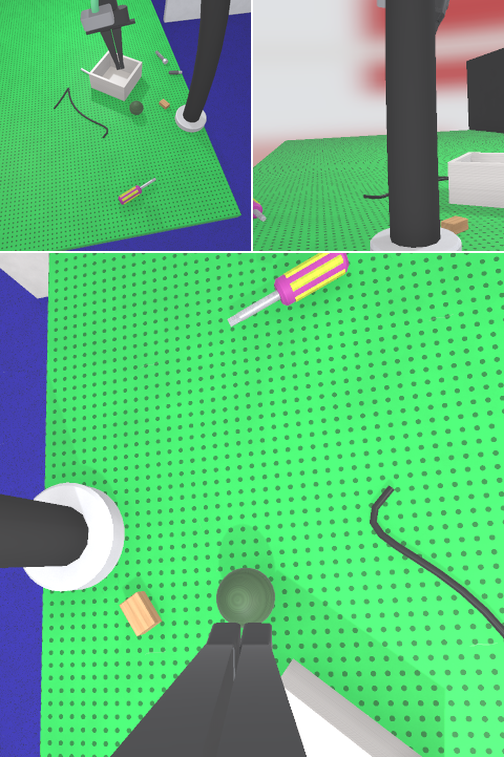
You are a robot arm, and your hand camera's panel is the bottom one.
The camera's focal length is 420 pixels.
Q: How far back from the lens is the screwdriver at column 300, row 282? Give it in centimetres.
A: 33 cm
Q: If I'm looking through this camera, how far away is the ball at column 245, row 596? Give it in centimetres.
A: 29 cm
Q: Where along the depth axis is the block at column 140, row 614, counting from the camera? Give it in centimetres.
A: 33 cm
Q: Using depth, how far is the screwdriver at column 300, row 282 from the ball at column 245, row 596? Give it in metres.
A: 0.24 m
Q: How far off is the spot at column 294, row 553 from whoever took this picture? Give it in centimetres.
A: 32 cm
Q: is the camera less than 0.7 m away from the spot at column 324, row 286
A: Yes
